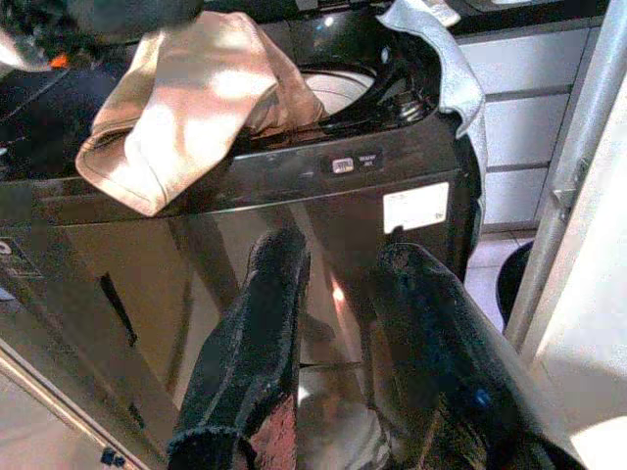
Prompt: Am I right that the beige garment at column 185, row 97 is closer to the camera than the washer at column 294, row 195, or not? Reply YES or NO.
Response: YES

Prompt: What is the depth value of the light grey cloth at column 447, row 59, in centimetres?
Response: Approximately 34.8 centimetres

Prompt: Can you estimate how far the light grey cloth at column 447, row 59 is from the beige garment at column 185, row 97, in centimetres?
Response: Approximately 22.9 centimetres

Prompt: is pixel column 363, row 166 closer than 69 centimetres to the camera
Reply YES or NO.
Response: YES

